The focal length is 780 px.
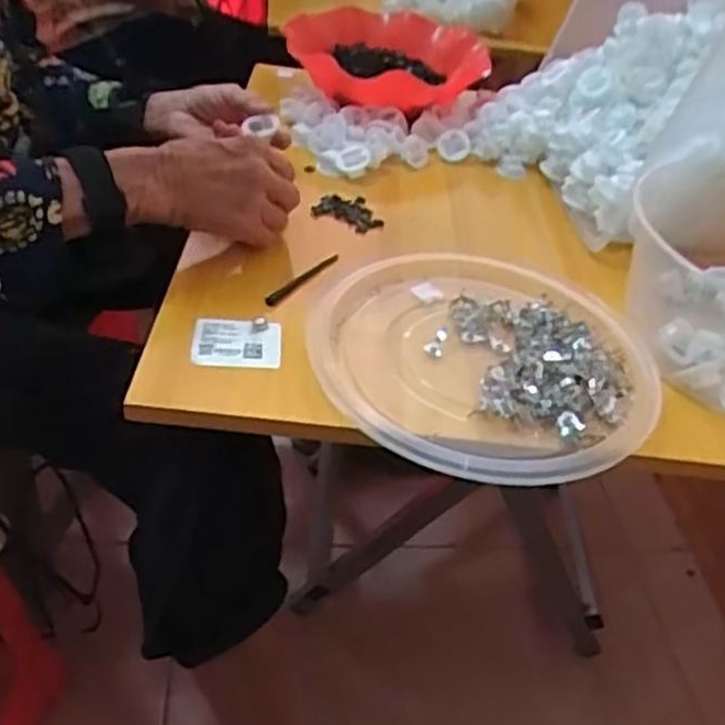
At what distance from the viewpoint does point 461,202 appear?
807mm

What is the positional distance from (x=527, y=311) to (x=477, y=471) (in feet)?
0.564

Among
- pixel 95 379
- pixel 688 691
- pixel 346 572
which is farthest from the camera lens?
pixel 688 691

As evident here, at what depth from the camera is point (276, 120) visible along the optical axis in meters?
0.672

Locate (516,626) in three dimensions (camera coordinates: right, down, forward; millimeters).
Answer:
(200, 342, 1014)

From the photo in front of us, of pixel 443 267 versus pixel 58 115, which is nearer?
pixel 443 267

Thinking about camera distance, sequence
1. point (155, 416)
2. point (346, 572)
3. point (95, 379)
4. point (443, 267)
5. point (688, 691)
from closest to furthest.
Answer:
point (155, 416) → point (95, 379) → point (443, 267) → point (346, 572) → point (688, 691)

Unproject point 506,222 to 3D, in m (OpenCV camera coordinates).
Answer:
(0.148, -0.143, 0.793)

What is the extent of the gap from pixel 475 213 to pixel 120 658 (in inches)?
28.36

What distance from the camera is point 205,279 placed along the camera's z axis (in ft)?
1.992

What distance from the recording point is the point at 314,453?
1.107 m

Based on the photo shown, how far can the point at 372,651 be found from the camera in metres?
1.036

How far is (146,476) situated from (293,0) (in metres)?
1.088

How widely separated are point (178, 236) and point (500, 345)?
0.248m

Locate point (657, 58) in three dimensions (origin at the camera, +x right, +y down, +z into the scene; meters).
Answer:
(0.289, -0.297, 0.755)

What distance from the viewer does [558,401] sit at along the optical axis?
0.503 meters

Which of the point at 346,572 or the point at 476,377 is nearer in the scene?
the point at 476,377

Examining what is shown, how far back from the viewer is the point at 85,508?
910mm

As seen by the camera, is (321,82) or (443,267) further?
(321,82)

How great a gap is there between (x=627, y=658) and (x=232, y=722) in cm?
52.9

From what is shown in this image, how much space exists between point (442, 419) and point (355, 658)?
0.657 meters

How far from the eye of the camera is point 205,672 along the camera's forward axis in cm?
105.1

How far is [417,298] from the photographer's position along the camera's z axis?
1.938ft
